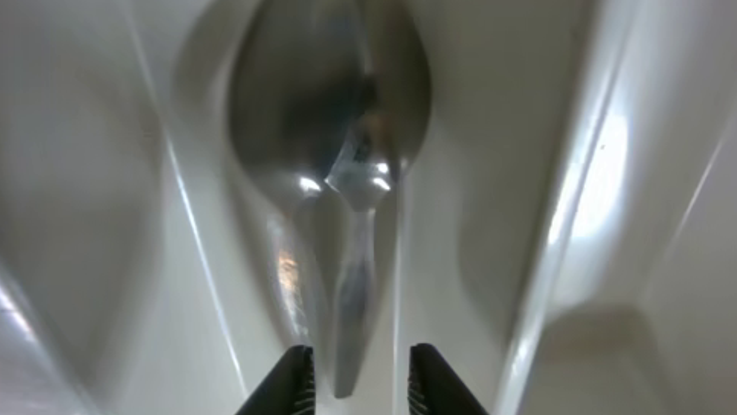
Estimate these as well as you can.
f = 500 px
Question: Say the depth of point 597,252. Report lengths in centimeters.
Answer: ~14.6 centimeters

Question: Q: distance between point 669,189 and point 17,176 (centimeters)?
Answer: ~15.6 centimeters

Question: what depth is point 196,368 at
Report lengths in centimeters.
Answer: ~15.0 centimeters

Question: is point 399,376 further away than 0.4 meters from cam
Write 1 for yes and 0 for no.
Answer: 0

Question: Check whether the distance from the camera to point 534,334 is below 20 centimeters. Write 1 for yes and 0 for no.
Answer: 1

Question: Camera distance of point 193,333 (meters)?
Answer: ~0.141 meters

